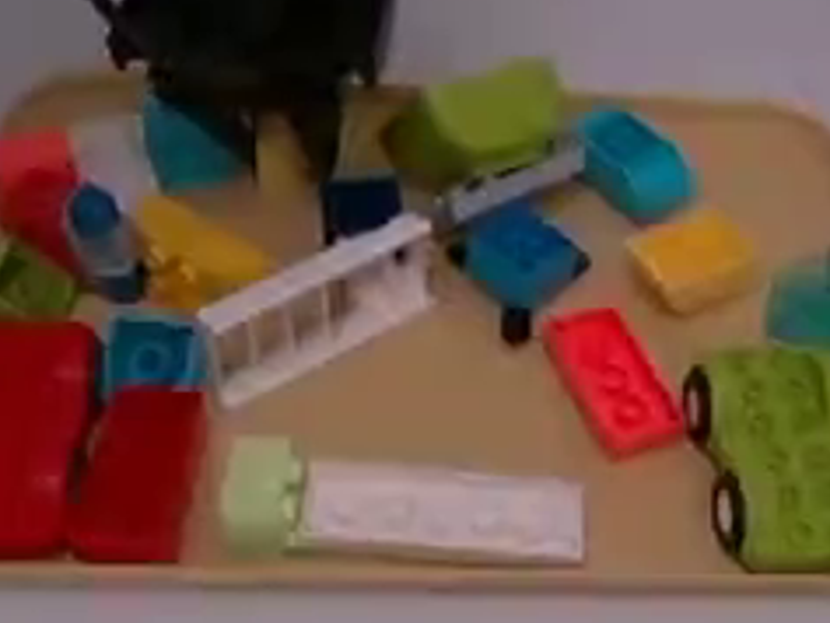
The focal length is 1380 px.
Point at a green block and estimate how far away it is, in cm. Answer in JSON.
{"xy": [260, 498], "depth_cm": 44.9}
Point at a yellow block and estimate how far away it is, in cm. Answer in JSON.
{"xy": [695, 260], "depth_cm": 56.2}
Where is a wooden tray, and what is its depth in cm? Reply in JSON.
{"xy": [478, 404], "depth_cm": 52.3}
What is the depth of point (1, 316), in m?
0.50
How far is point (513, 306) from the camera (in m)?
0.55
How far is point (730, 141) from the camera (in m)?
0.65
